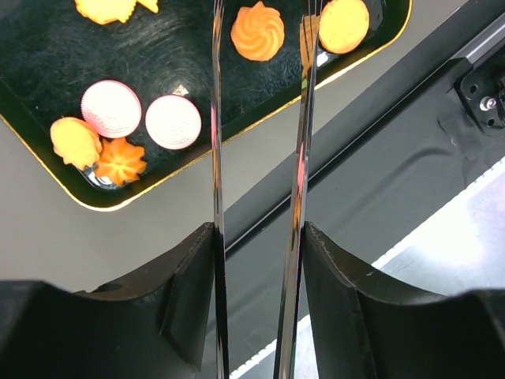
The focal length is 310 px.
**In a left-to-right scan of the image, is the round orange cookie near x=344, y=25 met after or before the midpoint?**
after

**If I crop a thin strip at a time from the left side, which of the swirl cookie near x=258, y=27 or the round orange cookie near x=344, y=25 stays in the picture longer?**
the round orange cookie

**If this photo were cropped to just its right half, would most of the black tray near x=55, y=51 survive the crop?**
no

